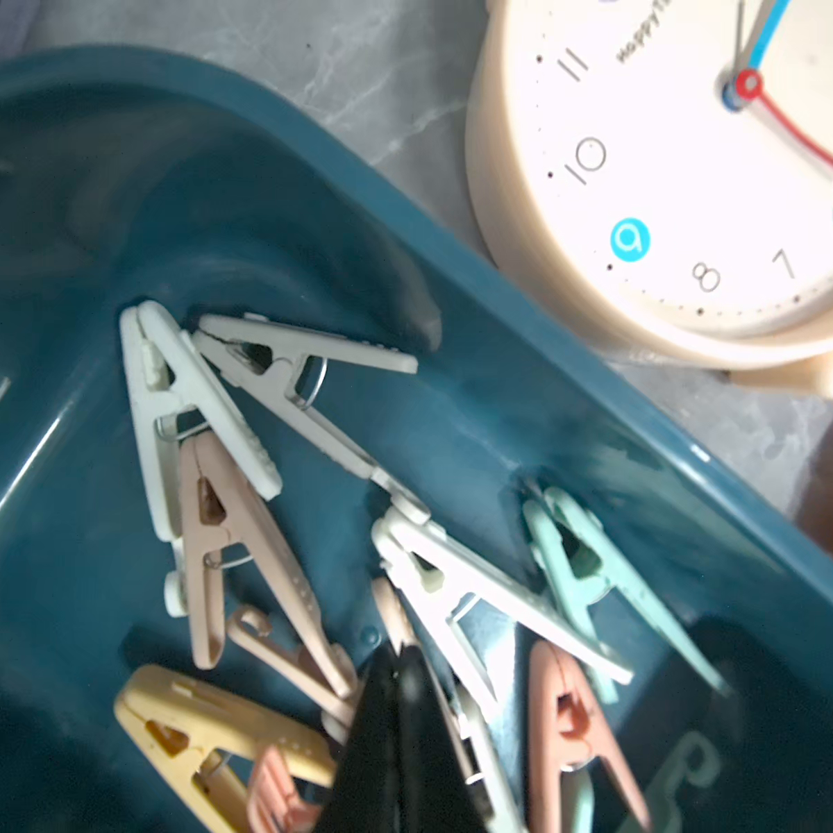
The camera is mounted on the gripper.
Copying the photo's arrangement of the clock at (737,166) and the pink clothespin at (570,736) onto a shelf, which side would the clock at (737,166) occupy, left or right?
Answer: right
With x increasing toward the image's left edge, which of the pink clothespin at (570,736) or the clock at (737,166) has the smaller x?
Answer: the clock
